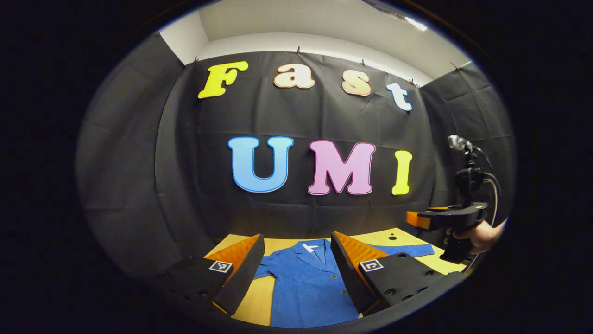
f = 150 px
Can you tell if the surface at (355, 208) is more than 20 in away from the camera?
Yes
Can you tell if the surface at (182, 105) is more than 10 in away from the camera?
Yes
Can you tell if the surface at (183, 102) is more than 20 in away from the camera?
Yes
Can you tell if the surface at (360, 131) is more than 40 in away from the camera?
No
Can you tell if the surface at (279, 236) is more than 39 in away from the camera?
No
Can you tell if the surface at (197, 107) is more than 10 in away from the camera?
Yes
